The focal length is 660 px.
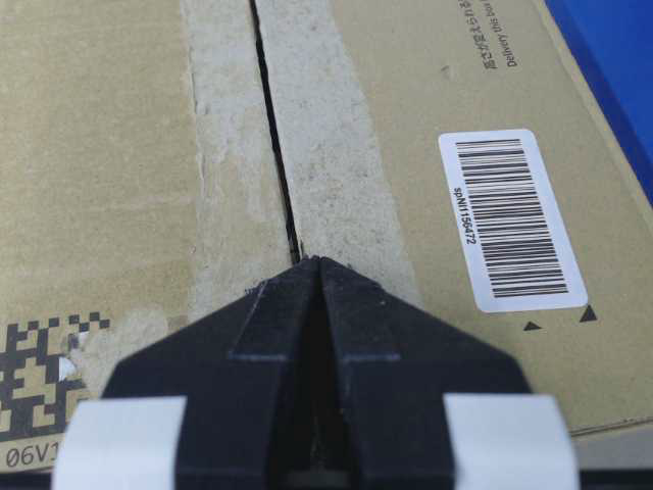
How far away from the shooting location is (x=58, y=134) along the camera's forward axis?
0.179m

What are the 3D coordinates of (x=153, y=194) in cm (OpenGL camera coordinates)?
(-4.3, 1.5, -17.0)

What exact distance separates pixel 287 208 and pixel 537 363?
0.229 ft

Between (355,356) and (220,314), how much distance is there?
30 mm

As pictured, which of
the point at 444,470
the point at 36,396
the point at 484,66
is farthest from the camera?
the point at 484,66

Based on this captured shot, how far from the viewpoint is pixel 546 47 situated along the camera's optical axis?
199 mm

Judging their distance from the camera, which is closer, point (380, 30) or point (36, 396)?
point (36, 396)

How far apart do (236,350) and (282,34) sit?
127mm

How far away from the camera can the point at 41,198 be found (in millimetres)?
168

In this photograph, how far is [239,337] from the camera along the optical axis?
0.353 feet

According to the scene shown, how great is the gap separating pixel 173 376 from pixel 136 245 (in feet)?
0.247

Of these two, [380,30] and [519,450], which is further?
[380,30]

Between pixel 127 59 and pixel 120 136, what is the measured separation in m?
0.030

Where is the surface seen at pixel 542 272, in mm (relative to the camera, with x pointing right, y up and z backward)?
(53, -4, -159)

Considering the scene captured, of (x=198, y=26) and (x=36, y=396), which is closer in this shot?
(x=36, y=396)

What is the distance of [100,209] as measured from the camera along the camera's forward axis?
0.167 metres

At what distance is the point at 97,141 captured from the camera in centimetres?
17.8

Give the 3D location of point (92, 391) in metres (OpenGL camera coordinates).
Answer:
(-0.049, -0.029, -0.142)

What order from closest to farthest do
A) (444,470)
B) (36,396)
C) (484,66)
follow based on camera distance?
(444,470) → (36,396) → (484,66)

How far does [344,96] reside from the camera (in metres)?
0.187

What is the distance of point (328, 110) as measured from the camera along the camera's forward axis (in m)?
0.184

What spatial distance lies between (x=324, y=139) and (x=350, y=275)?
0.049 meters

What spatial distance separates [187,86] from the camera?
0.622 feet
